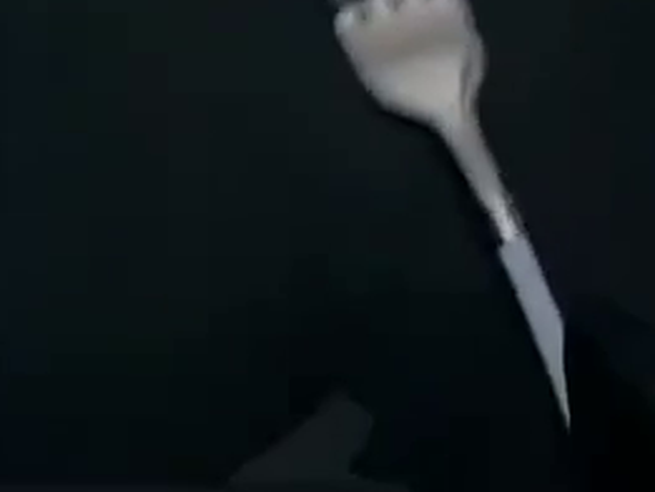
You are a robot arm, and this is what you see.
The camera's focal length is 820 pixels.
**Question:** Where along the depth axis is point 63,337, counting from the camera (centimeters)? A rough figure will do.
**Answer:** 13 centimeters

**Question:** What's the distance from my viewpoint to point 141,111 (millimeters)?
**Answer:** 137 millimeters

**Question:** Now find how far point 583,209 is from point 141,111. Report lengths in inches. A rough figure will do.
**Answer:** 3 inches

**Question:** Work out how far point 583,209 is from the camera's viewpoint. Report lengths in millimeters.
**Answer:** 136 millimeters

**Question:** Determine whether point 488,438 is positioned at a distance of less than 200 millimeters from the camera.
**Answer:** yes

